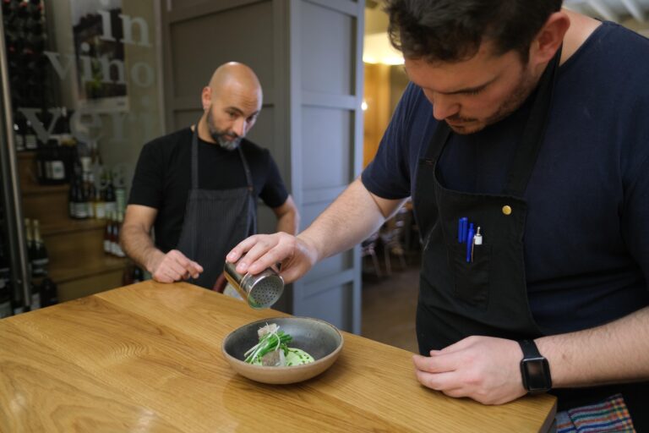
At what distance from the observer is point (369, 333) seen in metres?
4.11

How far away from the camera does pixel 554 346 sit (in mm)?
882

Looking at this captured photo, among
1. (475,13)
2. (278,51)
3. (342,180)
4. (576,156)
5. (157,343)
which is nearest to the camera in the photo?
(475,13)

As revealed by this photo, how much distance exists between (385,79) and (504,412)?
858 centimetres

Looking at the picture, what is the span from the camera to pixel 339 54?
3139 millimetres

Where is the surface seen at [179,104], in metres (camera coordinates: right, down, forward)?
(-1.03, -0.80, 3.45)

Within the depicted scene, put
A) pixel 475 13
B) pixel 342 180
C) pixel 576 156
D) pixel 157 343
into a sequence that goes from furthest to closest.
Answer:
pixel 342 180 > pixel 157 343 > pixel 576 156 > pixel 475 13

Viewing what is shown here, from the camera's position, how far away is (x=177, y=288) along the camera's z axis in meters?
1.56

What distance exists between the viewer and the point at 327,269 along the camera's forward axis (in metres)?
3.28

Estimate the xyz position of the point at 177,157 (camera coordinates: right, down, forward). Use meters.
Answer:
(-0.71, -0.28, 2.34)

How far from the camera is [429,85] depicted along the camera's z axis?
926 millimetres

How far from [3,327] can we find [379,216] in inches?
42.3

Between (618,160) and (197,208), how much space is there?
1.80 meters

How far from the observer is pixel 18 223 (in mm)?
2414

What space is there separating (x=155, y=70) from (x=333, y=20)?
1408mm

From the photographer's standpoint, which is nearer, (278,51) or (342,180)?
(278,51)

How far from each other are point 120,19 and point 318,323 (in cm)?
312

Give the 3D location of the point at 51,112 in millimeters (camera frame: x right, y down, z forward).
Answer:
(-1765, -674, 3121)

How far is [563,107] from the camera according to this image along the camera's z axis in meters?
0.98

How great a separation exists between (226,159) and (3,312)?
155cm

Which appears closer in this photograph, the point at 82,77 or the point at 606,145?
the point at 606,145

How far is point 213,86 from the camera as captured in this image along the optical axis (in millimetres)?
2314

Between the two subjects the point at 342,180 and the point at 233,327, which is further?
the point at 342,180
